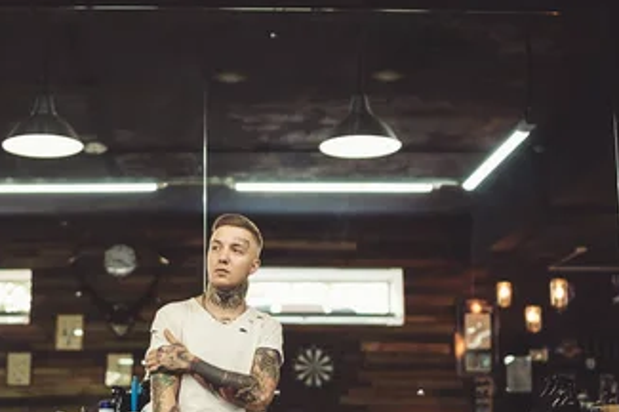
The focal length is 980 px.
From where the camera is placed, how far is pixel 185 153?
738 cm

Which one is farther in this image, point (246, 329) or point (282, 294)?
point (282, 294)

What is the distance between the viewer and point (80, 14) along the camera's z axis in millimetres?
5072

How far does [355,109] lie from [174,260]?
238 cm

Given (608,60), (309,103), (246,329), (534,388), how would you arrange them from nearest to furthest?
(246,329) < (608,60) < (309,103) < (534,388)

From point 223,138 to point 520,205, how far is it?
2.34 meters

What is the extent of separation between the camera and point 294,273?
24.9ft

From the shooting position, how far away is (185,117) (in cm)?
699

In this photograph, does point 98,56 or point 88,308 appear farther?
point 88,308

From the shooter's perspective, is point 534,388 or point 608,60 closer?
point 608,60

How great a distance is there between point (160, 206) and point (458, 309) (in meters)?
2.53

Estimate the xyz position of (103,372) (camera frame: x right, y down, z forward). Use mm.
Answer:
(-1564, 1267, 7330)

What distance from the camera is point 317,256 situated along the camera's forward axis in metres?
7.67

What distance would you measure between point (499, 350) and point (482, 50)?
9.72 ft

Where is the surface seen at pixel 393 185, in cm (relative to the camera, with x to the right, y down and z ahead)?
(66, -15, 790)

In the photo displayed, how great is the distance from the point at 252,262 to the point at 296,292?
172 inches

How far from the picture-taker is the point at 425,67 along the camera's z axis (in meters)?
6.45

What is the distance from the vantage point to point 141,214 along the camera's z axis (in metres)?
7.45

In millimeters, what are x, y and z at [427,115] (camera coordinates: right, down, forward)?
(852, -653, 7301)

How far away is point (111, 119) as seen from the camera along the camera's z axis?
276 inches

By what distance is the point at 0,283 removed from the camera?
7.43 meters

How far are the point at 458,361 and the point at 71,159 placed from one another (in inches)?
134

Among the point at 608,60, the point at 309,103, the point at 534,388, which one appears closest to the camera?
the point at 608,60
